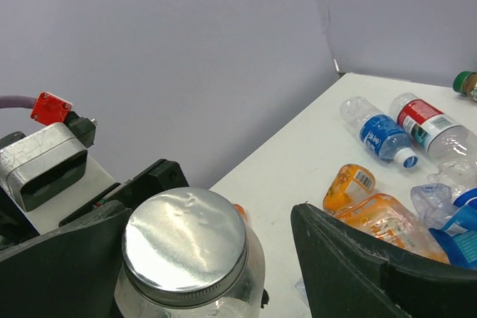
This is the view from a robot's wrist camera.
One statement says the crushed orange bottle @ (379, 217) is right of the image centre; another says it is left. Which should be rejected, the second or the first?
the second
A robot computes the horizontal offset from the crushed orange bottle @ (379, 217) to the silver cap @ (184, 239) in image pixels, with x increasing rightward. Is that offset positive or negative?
negative
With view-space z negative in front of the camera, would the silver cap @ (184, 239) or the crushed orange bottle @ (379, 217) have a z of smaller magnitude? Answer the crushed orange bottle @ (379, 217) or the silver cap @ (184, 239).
the silver cap
